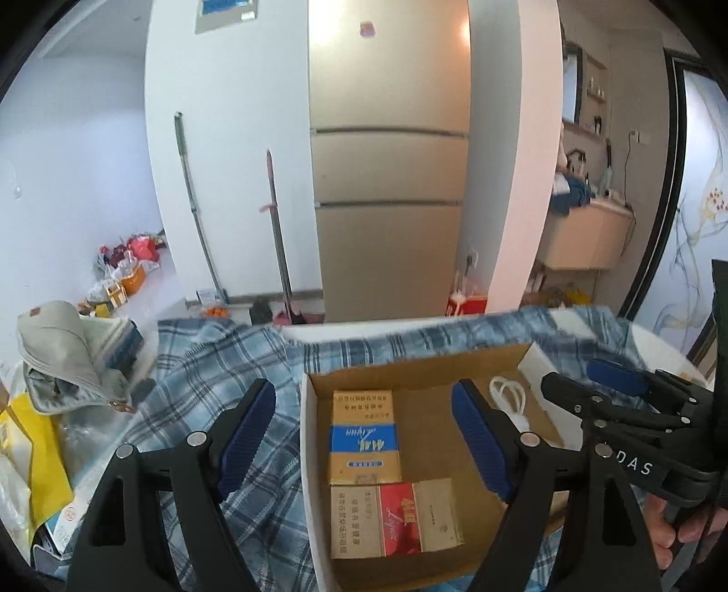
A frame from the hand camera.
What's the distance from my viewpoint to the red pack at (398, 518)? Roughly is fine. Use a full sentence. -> Along the camera's viewing axis, the red pack at (398, 518) is 0.15 meters out.
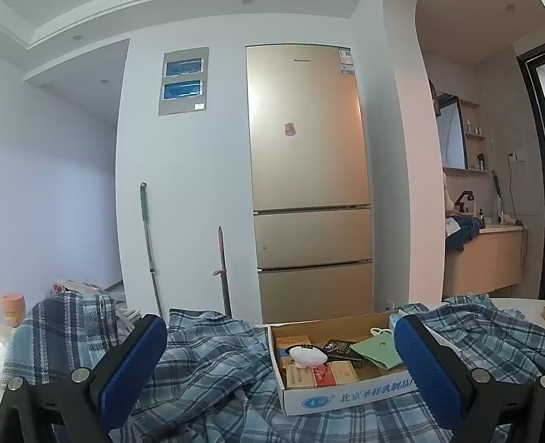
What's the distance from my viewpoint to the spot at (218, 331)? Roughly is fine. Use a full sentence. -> Along the camera's viewing axis, the spot at (218, 331) is 0.47 meters out.
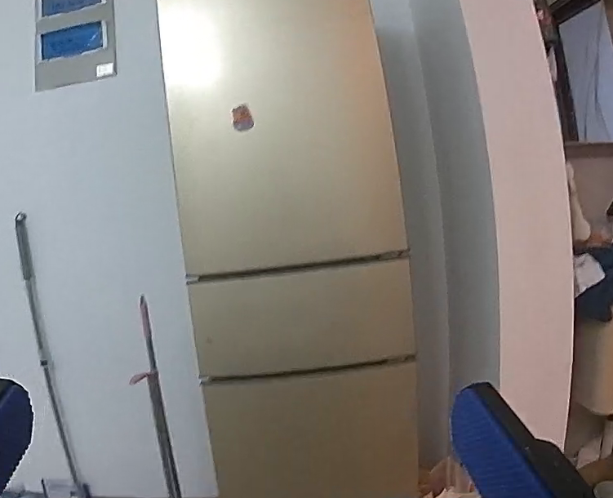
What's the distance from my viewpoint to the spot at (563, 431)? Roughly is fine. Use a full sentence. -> Along the camera's viewing axis, the spot at (563, 431) is 1.30 meters out.
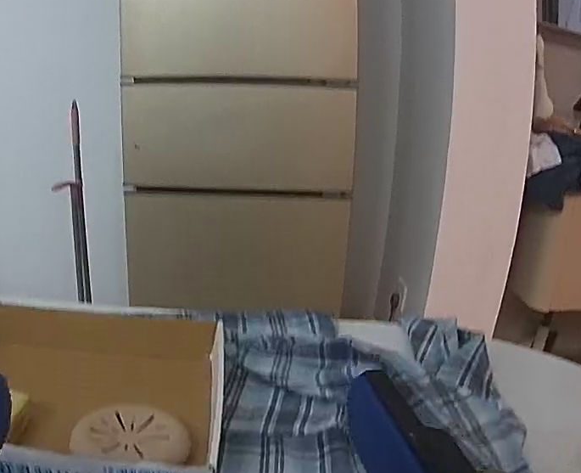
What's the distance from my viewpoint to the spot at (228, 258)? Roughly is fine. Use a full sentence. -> Along the camera's viewing axis, the spot at (228, 258) is 1.22 meters out.
